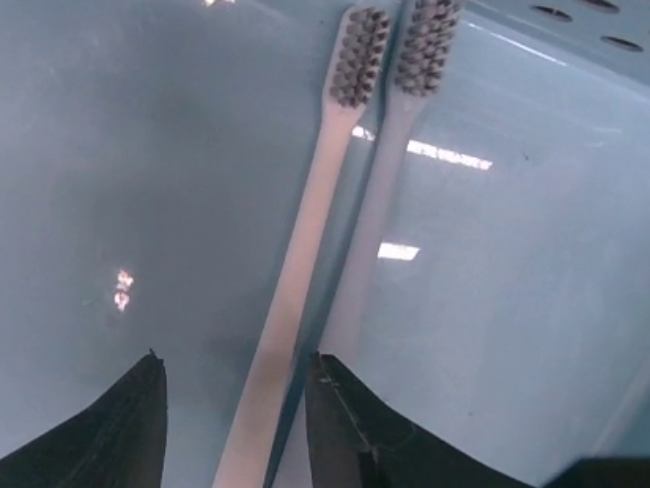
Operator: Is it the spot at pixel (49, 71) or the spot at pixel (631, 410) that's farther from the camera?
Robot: The spot at pixel (631, 410) is deeper.
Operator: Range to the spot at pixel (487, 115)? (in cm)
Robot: 16 cm from the camera.
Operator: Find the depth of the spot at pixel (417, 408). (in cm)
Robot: 17 cm from the camera.
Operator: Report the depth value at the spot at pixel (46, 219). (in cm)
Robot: It's 15 cm away.
